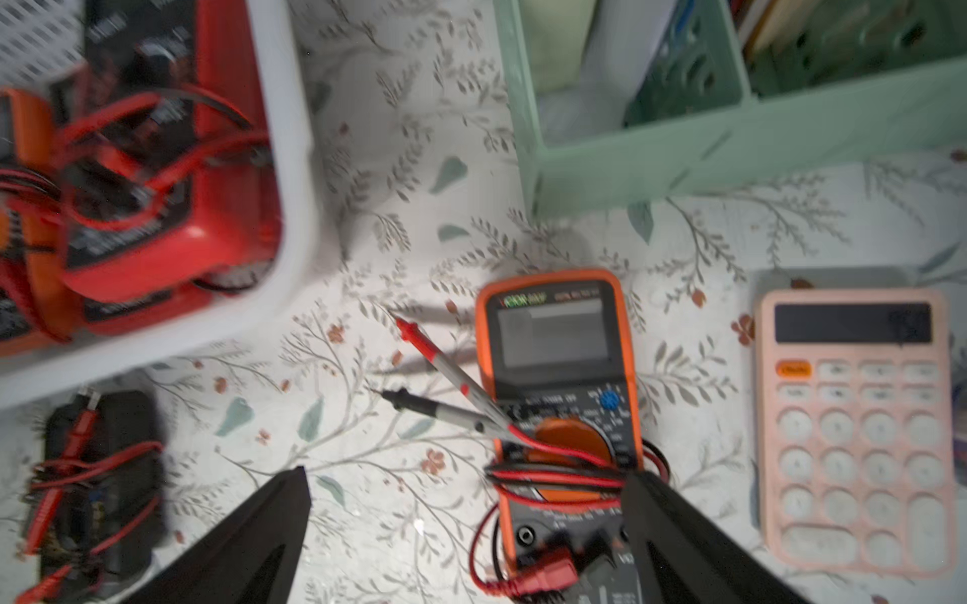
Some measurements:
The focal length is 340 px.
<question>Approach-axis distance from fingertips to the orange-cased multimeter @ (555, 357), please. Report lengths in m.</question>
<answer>0.094 metres</answer>
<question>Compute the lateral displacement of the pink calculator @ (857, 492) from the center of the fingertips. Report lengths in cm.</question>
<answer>21.5 centimetres right</answer>
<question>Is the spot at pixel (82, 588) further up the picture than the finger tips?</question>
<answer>no</answer>
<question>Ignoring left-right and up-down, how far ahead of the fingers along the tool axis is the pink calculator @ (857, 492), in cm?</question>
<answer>6.3 centimetres</answer>
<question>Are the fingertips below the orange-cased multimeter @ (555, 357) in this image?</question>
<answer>yes</answer>
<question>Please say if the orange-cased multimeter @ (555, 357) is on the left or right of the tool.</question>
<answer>right</answer>
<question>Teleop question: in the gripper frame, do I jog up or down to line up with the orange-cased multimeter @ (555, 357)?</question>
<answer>down</answer>
